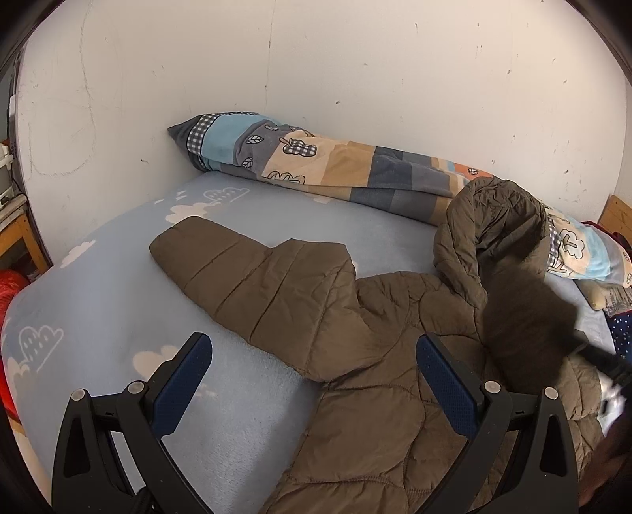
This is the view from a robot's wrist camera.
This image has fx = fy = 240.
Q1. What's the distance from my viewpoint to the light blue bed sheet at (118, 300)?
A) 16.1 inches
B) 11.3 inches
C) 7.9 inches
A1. B

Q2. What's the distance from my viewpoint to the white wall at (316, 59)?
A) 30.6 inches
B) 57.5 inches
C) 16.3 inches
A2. A

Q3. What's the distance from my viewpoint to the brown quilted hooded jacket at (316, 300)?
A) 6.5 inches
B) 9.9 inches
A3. B

